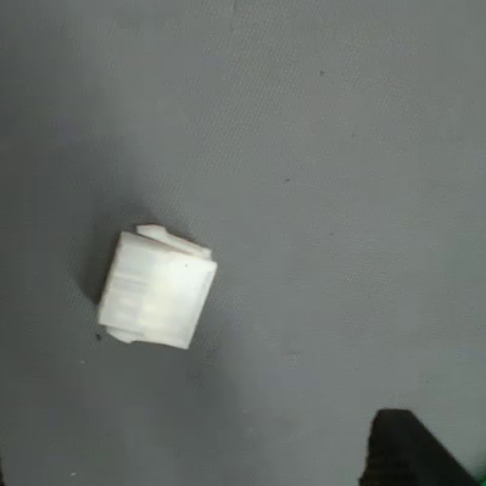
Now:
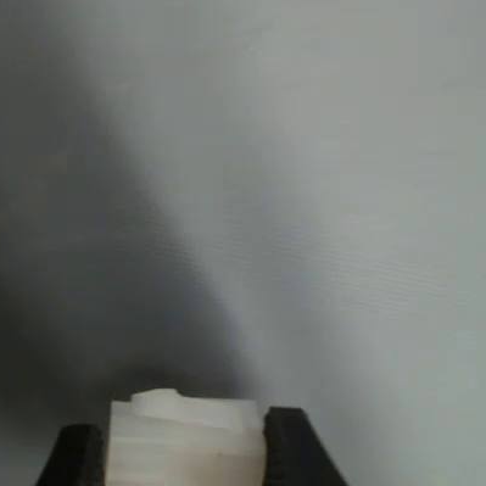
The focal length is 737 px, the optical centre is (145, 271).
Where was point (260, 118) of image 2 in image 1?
[236, 62]
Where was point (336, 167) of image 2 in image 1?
[288, 96]
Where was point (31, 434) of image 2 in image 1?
[80, 292]
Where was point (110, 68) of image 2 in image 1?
[138, 29]
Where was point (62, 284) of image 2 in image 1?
[104, 180]
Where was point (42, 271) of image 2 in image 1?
[90, 170]
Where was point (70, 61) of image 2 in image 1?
[112, 24]
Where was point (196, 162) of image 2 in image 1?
[195, 93]
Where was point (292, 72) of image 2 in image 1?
[257, 31]
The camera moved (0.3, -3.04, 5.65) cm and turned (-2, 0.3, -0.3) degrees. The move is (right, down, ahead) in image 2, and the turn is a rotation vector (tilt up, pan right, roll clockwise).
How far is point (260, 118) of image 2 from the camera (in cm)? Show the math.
Same point in image 1: (236, 62)
Lens distortion: small
Without the rotation = (236, 62) rotated by (2, -0.3, 0.3) degrees = (234, 35)
Disparity in y = 35 - 118 = -83 px
Pixels from centre = 35 - 271 = -236 px
Depth = (focal length * move down - pixels from centre * move ahead) / disparity = (737 * (-3.04) - (-236) * 5.65) / (-83) = (-2240.48 - (-1333.4)) / (-83) = -907.08 / (-83) = 10.9 cm
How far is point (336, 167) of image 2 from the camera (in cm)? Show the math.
Same point in image 1: (288, 96)
Lens distortion: small
Without the rotation = (288, 96) rotated by (2, -0.3, 0.3) degrees = (286, 70)
Disparity in y = 70 - 167 = -97 px
Pixels from centre = 70 - 271 = -201 px
Depth = (focal length * move down - pixels from centre * move ahead) / disparity = (737 * (-3.04) - (-201) * 5.65) / (-97) = (-2240.48 - (-1135.65)) / (-97) = -1104.83 / (-97) = 11.4 cm
